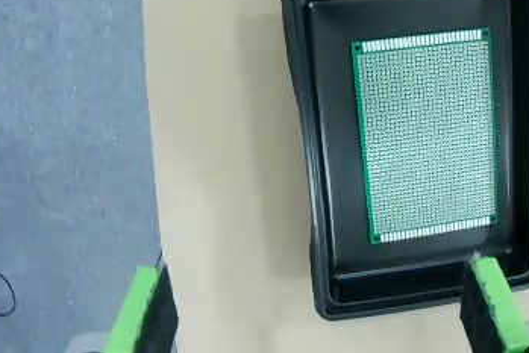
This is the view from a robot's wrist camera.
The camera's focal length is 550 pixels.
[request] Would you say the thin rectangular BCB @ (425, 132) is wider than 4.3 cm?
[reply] Yes.
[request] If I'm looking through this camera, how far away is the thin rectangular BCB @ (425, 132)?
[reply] Looks like 30 cm.
